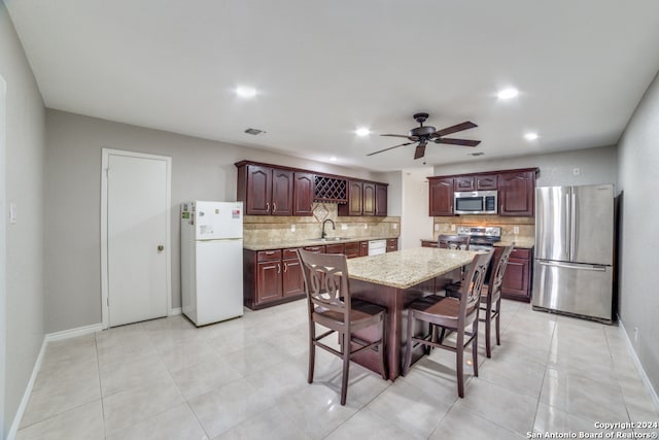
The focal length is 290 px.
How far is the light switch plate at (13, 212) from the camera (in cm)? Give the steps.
Edges: (12, 202), (13, 223)
Real size ≈ 13.2 cm
Size in the image = √((13 - 12)² + (223 - 202)²) = 21 px
Depth = focal length × real size / size in the image = 290 × 13.2 / 21 = 182.3 cm
